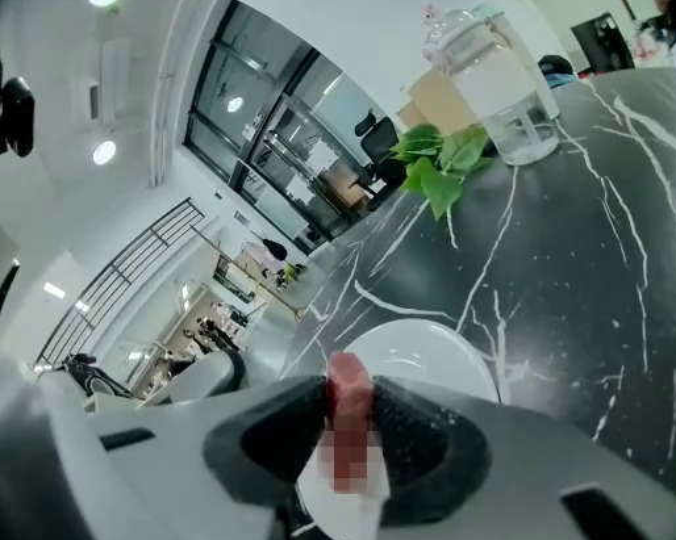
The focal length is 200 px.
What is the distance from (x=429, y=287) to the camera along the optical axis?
0.175 metres

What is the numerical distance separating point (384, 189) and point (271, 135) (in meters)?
2.593

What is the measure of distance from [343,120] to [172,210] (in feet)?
15.099

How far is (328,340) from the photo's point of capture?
0.802ft

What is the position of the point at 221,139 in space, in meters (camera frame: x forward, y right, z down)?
(3.580, -2.514, -2.838)

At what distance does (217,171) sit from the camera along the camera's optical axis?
4131mm

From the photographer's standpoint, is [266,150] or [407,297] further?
[266,150]

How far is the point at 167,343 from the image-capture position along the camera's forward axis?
4487 millimetres

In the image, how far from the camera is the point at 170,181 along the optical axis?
435.0 cm

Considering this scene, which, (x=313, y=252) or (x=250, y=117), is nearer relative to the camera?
(x=250, y=117)

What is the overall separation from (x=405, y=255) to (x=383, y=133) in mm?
2071

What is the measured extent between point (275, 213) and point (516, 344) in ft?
16.250

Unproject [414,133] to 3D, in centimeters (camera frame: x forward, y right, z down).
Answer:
(37.4, 16.5, -30.0)

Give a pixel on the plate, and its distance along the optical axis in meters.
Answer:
[432,346], 0.119 meters

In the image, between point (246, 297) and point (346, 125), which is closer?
point (346, 125)

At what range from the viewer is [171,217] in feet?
13.612

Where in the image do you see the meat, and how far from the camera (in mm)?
[346, 398], 79 mm

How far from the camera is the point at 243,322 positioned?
202.66 inches

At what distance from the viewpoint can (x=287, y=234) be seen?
16.097 feet
